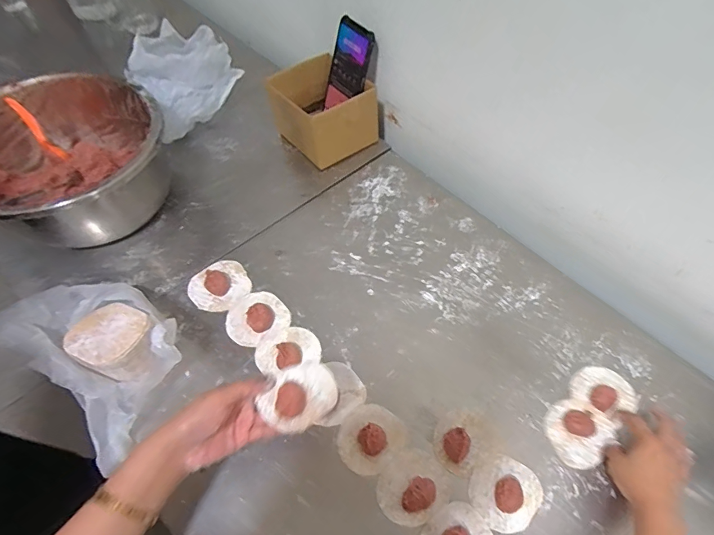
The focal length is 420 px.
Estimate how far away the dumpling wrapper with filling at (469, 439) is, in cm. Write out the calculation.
Endpoints: (442, 464), (487, 421)
True size ≈ 7.6 cm
Size in pixels = √((487 - 442)² + (464 - 421)²) = 62 px
Depth = focal length · true size / size in pixels = 420 · 7.6 / 62 = 51.5 cm
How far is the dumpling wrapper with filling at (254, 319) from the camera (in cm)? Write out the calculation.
Endpoints: (228, 336), (282, 302)
True size ≈ 8.9 cm
Size in pixels = √((282 - 228)² + (336 - 302)²) = 64 px
Depth = focal length · true size / size in pixels = 420 · 8.9 / 64 = 58.4 cm
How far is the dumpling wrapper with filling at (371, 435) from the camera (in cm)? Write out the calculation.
Endpoints: (392, 413), (345, 465)
True size ≈ 8.5 cm
Size in pixels = √((392 - 345)² + (465 - 413)²) = 70 px
Depth = focal length · true size / size in pixels = 420 · 8.5 / 70 = 51.0 cm
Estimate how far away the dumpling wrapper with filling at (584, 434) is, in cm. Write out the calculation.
Endpoints: (545, 416), (603, 455)
True size ≈ 8.9 cm
Size in pixels = √((603 - 545)² + (455 - 416)²) = 70 px
Depth = focal length · true size / size in pixels = 420 · 8.9 / 70 = 53.4 cm
